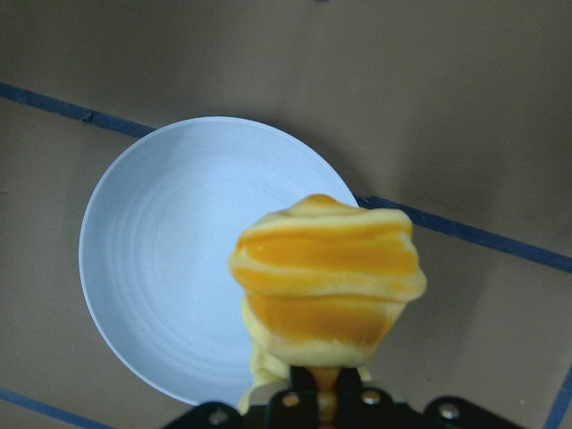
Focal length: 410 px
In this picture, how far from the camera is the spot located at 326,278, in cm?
Approximately 11.9 cm
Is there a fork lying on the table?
No, there is no fork in view.
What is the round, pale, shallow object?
A plate.
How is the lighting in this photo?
The lighting is rather dim, with soft shadows on the surface.
